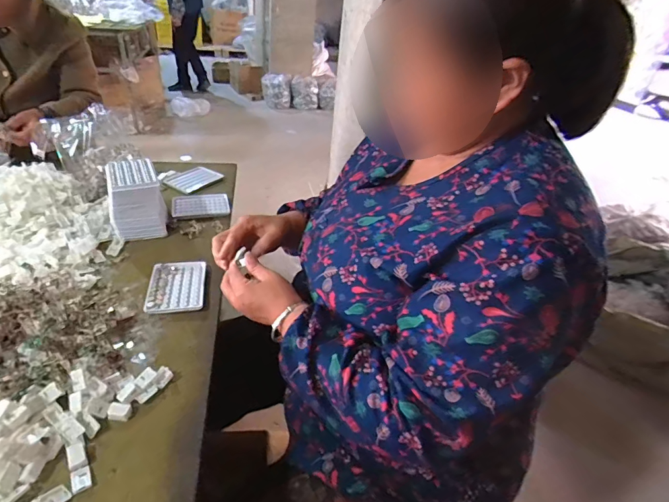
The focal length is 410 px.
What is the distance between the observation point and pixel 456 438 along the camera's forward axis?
0.438 meters

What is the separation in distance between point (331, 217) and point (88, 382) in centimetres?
40.3

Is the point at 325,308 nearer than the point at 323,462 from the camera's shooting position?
Yes

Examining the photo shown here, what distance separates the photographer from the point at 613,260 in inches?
88.72

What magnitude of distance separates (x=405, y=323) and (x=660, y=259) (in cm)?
239.2

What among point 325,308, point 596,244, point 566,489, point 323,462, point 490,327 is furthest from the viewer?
point 566,489

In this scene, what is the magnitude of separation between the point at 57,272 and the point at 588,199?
0.785 meters

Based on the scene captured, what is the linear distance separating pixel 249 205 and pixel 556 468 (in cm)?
196.4

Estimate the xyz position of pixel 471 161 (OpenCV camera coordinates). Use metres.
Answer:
(0.177, -0.116, 0.542)

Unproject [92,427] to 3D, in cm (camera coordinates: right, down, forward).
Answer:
(-30.4, 22.0, 49.9)

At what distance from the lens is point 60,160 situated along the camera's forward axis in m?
0.911

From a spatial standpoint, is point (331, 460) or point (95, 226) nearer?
point (331, 460)

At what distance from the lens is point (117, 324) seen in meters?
0.638

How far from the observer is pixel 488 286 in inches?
17.00

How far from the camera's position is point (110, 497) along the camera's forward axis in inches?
17.34

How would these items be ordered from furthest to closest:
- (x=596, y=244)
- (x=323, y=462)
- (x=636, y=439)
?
(x=636, y=439) > (x=323, y=462) > (x=596, y=244)

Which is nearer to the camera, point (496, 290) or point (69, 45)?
point (496, 290)

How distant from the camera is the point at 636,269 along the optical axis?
2.263 metres

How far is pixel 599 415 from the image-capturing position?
1.689m

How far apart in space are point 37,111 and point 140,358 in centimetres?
82.2

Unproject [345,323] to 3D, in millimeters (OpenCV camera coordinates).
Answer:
(15, 98, 558)

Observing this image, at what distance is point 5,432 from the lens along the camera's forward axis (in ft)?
1.483

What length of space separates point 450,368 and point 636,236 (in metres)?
2.486
